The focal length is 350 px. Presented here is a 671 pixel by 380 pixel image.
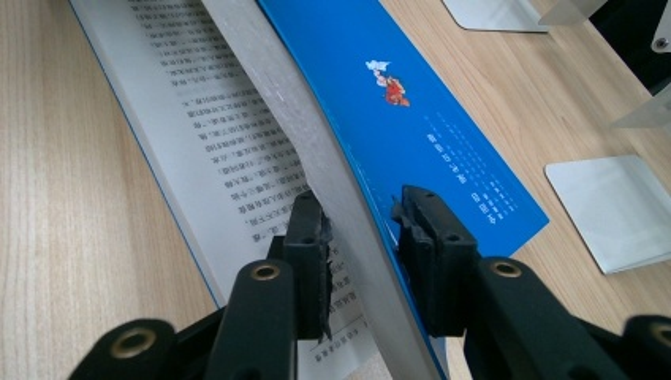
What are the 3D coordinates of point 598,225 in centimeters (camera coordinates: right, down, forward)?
(19.0, 2.6, 24.6)

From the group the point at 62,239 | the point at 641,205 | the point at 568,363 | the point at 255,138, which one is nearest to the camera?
the point at 568,363

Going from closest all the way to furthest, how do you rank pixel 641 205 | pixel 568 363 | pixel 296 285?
pixel 568 363 < pixel 296 285 < pixel 641 205

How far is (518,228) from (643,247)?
0.155 metres

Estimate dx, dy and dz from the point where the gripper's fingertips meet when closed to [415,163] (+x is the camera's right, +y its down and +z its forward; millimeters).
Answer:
(30, -19, 55)

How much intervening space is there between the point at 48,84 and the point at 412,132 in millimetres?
177

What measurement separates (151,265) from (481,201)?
0.155m

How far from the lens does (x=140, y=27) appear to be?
0.181 metres

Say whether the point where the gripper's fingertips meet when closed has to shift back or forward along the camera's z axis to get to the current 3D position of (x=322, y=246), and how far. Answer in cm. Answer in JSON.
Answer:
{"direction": "back", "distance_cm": 3.4}

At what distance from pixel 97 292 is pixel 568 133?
13.45 inches

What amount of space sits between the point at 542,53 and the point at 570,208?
183 millimetres

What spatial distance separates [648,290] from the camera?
0.770 ft

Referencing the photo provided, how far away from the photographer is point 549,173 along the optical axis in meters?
0.255

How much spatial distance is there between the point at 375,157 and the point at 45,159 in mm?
143

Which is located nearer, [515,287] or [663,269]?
[515,287]

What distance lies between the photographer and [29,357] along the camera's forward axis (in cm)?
11.5

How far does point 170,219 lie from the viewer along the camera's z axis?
0.150 metres

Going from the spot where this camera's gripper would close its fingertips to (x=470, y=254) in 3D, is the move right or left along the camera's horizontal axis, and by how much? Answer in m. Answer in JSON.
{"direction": "right", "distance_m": 0.021}

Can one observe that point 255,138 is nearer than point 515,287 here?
No

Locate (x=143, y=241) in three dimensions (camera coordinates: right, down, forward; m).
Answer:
(-0.080, 0.022, 0.143)

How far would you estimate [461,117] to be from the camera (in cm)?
20.1

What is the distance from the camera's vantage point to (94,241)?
0.137 m

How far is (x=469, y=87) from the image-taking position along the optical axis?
0.890 feet

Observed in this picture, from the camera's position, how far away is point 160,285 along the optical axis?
0.138 metres

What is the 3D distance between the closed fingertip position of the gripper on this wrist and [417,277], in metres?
0.035

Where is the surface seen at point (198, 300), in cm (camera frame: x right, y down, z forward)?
(-5.6, 4.5, 14.0)

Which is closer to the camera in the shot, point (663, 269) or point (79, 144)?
point (79, 144)
